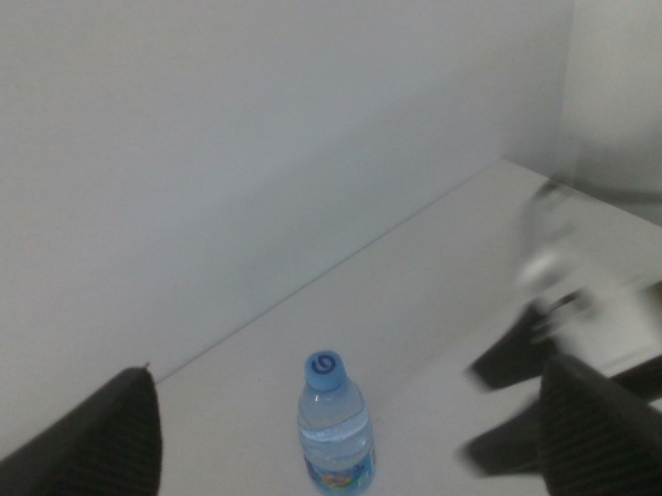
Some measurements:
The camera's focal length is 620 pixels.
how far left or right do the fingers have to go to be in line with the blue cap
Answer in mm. left 8 mm
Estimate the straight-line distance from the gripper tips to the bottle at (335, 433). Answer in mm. approximately 410 mm
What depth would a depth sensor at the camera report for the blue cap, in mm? approximately 502 mm
